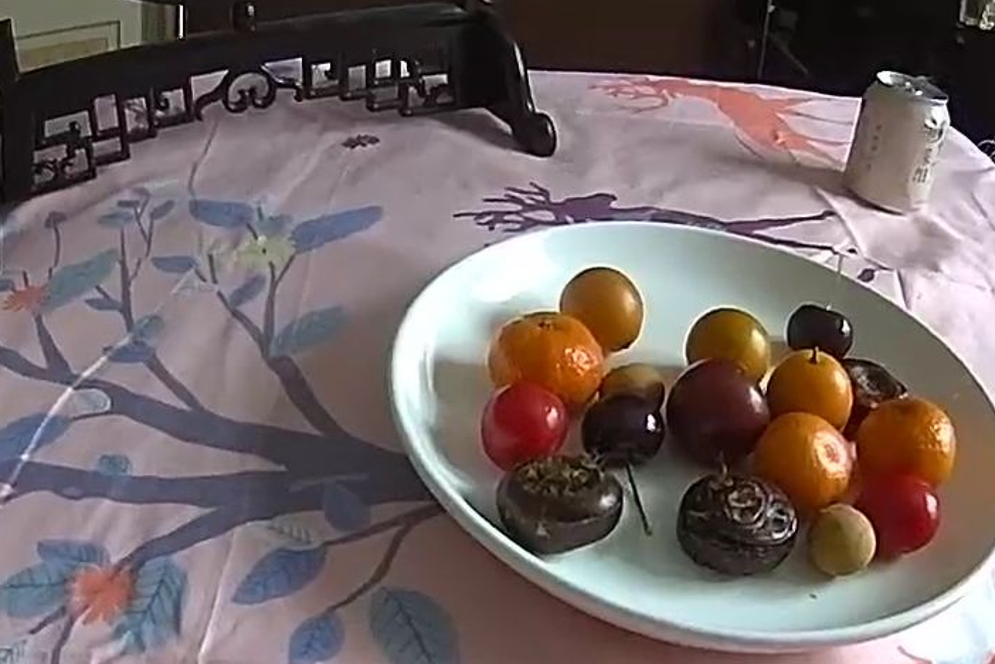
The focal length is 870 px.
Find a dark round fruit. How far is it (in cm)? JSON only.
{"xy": [715, 412], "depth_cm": 31.5}
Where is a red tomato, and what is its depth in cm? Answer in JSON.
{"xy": [526, 417], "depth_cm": 30.7}
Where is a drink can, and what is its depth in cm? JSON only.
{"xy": [904, 117], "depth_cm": 50.4}
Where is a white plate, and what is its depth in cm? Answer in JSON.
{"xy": [637, 565], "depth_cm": 29.2}
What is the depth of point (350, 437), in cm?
34.2
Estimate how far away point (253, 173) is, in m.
0.526
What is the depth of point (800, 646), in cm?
23.7
